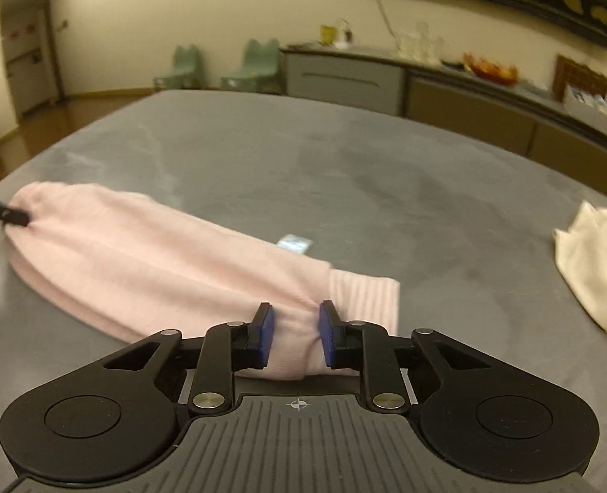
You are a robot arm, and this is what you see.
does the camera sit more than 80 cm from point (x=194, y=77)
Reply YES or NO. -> YES
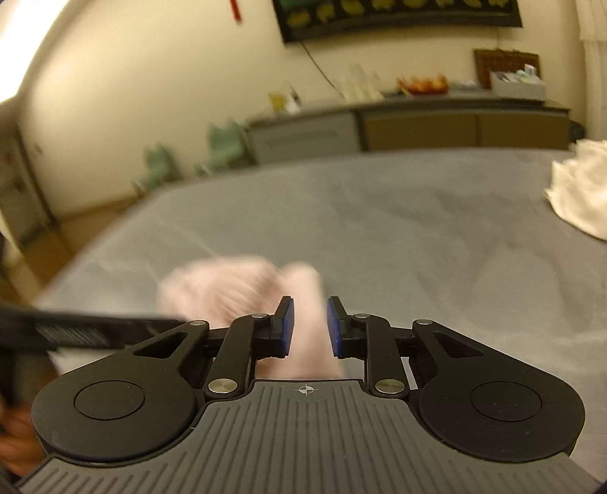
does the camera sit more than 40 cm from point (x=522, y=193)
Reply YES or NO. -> NO
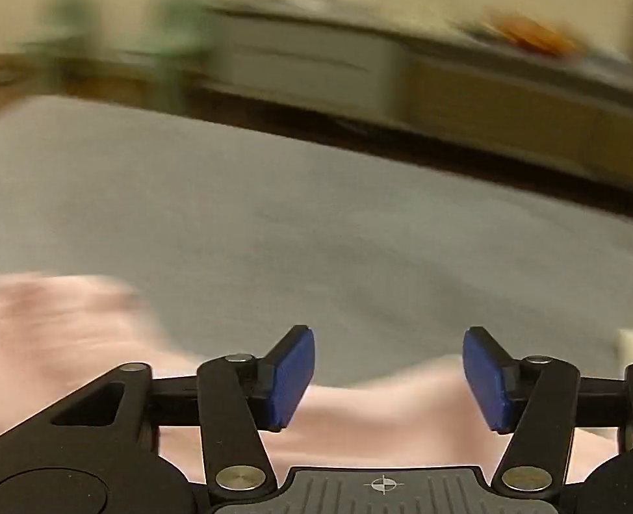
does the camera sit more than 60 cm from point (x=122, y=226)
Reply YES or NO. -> NO
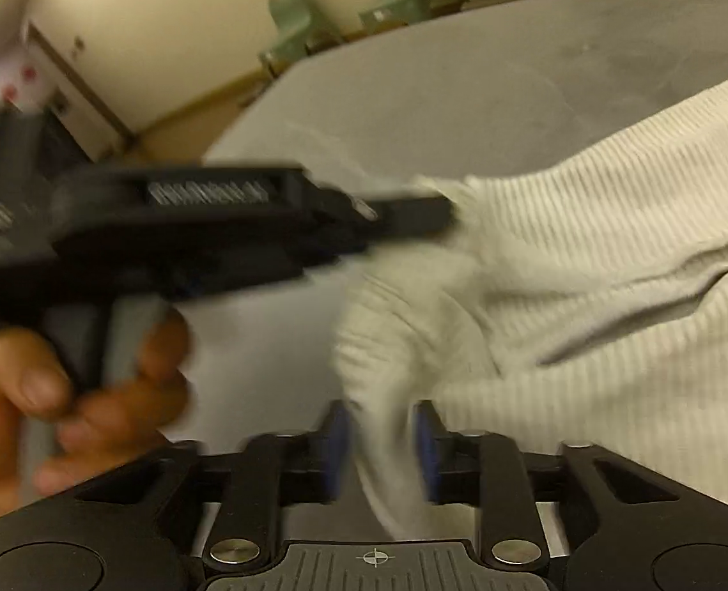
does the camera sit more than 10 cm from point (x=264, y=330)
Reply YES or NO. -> YES
